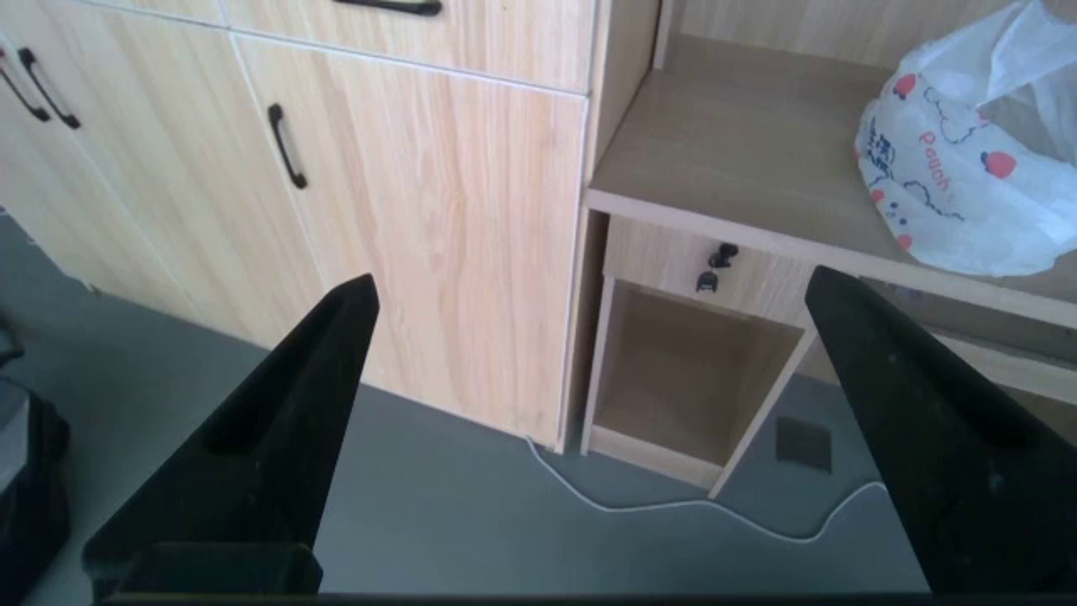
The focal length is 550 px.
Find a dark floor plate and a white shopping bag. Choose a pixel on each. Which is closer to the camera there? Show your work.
Dark floor plate: pixel (803, 445), depth ≈ 108.2 cm
White shopping bag: pixel (968, 154), depth ≈ 50.9 cm
Comparison: 50.9 < 108.2
Answer: white shopping bag
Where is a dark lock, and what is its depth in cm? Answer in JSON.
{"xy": [721, 261], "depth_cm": 60.9}
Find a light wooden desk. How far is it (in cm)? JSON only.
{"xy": [741, 135], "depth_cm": 67.3}
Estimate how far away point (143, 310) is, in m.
1.30
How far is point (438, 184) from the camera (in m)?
0.67
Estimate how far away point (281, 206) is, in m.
0.80
